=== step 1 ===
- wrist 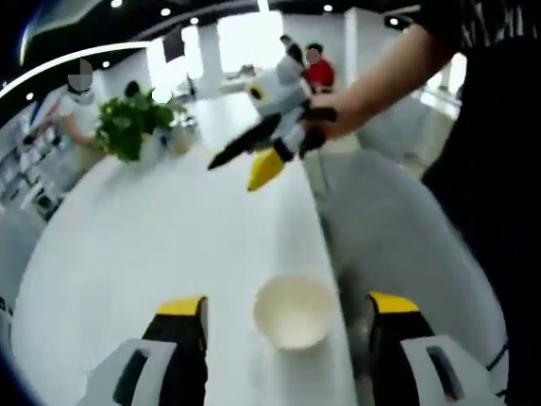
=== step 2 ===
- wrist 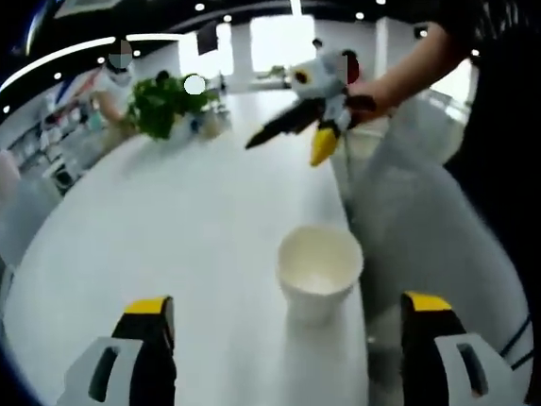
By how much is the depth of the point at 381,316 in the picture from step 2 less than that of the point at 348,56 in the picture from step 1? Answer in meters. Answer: 3.336 m
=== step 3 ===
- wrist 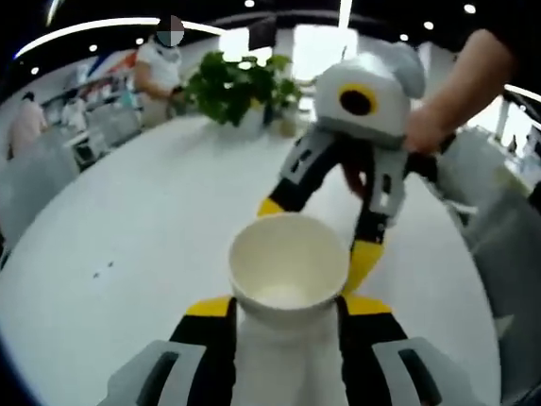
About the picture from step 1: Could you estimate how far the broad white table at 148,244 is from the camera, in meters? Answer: 0.368 m
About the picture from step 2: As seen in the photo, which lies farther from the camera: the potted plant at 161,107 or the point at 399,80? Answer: the potted plant at 161,107
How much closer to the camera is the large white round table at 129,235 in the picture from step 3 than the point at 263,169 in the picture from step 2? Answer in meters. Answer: 0.220 m
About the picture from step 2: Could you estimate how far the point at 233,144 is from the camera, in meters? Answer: 0.647 m
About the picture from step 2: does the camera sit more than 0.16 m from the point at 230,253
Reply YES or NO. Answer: YES
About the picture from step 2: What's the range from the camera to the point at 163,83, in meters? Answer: 0.571 m
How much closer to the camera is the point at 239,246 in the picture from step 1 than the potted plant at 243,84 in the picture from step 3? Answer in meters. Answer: 0.132 m
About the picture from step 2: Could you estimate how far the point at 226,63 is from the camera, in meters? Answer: 4.112 m
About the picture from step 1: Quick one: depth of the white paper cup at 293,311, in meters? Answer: 0.154 m
